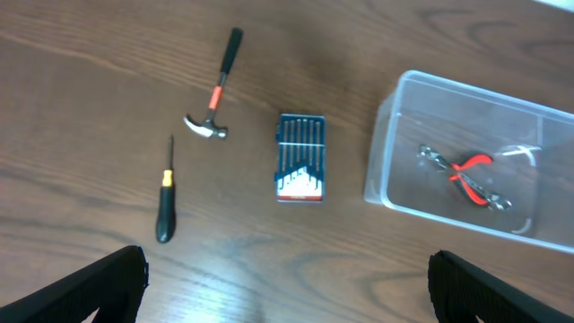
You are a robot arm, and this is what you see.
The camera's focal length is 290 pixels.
**Question:** which way from the gripper is the screwdriver at (166, 214) in the image, left or right?
**Answer:** Left.

**Question:** Does moving the gripper forward 0.2 metres result in the fingertips stopping short of the screwdriver at (166, 214)?
**Answer:** Yes.

**Question:** If the gripper wants to line up with the hammer at (206, 129), which way should it move laterally?
**Answer:** Left.

**Question:** relative to the screwdriver at (166, 214), is the hammer at (206, 129) down or up in the photo
**Answer:** Up.

**Question:** If the gripper were moved 0.1 metres forward, would its fingertips stop short of the hammer at (206, 129)?
**Answer:** Yes.

